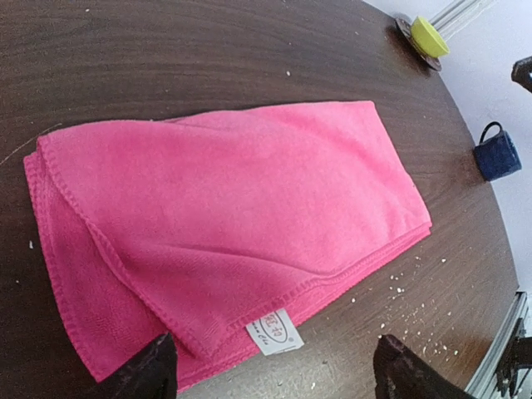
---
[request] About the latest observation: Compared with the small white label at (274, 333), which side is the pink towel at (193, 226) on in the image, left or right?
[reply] Left.
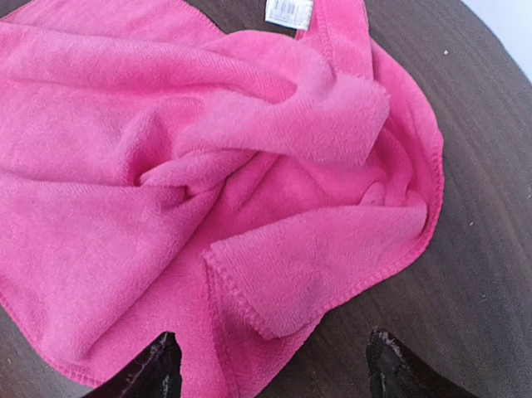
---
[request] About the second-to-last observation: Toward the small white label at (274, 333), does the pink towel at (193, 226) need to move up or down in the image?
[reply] Down.
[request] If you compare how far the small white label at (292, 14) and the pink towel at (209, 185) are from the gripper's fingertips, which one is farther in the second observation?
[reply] The small white label.
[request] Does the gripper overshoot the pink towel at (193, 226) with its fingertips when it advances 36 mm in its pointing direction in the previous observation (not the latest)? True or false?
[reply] False.
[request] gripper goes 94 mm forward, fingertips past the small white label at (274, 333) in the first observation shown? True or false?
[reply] True.
